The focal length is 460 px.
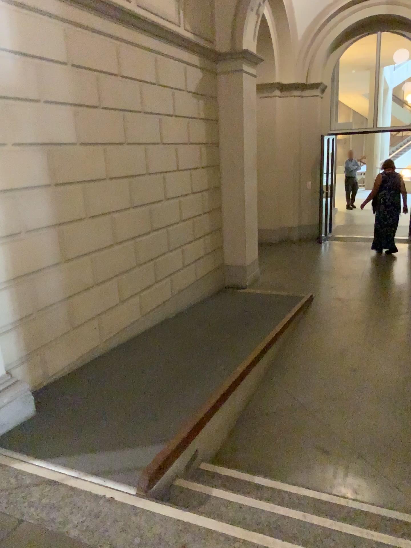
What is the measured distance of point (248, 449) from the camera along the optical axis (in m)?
3.01

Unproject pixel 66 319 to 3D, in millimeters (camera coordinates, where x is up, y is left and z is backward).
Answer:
(-356, 1071, -3492)

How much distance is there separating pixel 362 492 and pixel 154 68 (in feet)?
13.1

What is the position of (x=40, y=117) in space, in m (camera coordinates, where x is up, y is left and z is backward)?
(1.05, 1.12, -3.10)

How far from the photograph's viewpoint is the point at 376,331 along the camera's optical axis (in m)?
4.76

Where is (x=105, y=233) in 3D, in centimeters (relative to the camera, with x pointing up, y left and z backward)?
(33, 86, -387)

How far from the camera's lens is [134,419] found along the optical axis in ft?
9.18

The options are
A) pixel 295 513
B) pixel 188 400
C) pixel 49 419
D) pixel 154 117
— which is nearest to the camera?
pixel 295 513

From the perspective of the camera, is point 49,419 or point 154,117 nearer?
point 49,419

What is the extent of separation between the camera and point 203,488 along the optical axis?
233 centimetres

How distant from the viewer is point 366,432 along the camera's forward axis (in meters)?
3.16

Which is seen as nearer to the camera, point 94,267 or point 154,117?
point 94,267

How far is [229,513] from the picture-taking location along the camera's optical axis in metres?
2.11

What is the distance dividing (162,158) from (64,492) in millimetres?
3363

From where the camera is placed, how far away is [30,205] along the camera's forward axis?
3049mm

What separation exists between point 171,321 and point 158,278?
1.58 ft

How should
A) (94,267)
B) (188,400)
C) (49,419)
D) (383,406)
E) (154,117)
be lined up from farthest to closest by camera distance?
(154,117), (94,267), (383,406), (188,400), (49,419)

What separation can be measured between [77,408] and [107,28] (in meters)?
2.98

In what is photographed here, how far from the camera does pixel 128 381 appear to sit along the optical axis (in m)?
3.37

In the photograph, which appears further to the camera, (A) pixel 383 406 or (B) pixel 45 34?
(A) pixel 383 406

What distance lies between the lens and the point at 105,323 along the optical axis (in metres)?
3.96

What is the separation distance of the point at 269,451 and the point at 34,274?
6.50ft

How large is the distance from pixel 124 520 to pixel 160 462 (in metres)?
0.34
